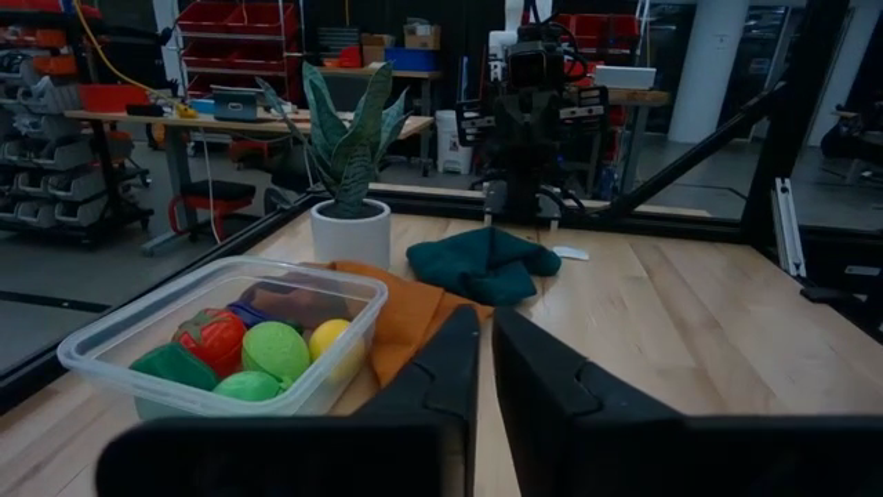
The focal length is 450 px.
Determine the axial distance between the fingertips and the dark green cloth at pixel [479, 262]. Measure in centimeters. 36.1 centimeters
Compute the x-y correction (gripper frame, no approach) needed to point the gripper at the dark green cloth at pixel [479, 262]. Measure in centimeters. 2.7 centimeters right and 12.2 centimeters down
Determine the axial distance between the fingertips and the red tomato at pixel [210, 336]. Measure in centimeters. 19.8 centimeters
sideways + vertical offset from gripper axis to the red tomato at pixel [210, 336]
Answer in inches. 7.4 inches left and 4.7 inches down
